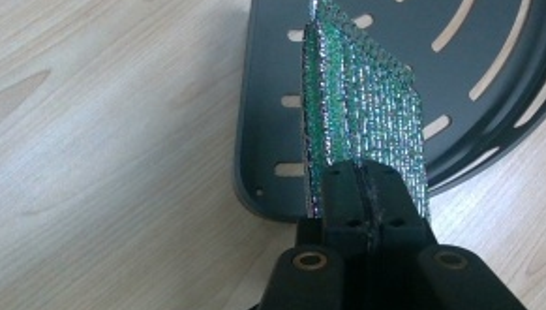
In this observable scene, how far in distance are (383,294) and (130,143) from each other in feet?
0.600

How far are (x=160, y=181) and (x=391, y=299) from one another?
17.2cm

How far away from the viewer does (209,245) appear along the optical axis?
0.741 feet

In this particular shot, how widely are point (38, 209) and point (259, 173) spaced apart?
0.114m

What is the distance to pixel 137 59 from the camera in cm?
23.7

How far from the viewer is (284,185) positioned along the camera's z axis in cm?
23.3

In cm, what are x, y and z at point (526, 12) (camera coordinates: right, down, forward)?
(17.6, -9.9, 27.0)

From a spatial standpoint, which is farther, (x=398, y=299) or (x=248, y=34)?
(x=248, y=34)

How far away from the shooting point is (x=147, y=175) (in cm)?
22.8

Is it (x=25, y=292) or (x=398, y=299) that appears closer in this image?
(x=398, y=299)

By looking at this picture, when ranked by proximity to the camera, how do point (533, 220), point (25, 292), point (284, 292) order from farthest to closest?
point (533, 220), point (25, 292), point (284, 292)

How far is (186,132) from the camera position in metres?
0.234

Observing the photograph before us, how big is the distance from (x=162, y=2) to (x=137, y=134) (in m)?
0.076

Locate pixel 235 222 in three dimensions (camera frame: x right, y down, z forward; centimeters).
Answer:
(-2.1, 3.8, 22.9)

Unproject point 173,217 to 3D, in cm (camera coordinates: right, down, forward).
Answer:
(-5.3, 3.4, 22.6)

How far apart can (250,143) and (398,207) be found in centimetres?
15.5

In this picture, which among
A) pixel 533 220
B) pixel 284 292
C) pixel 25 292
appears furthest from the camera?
pixel 533 220

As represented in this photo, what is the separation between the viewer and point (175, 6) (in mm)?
243

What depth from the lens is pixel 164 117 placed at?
23.3cm

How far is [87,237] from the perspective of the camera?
8.66 inches

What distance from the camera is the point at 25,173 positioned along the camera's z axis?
0.727 feet

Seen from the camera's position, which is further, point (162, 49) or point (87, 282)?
point (162, 49)

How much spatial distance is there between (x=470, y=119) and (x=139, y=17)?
207mm
